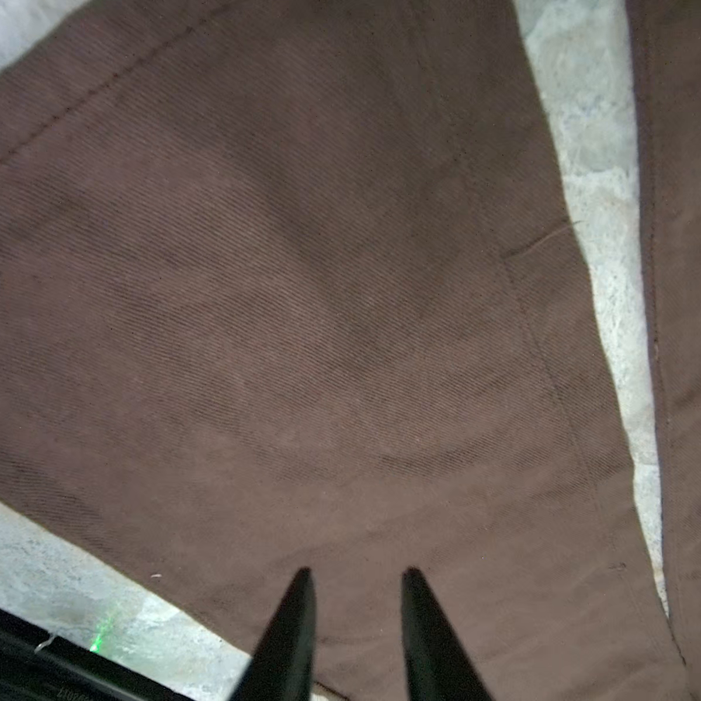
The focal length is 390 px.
For the next grasp on the cloth at (x=290, y=316), shift left or shift right? Answer: left
Along the direction of approach, how far does the cloth at (x=290, y=316) lie ahead of the tips? (in meters) No need to be exact. Answer: roughly 0.07 meters
How much do I need to move up or down, in my own frame, to center the gripper on the cloth at (x=290, y=316)? (in meters) No need to be exact. Answer: up: 0.04 meters
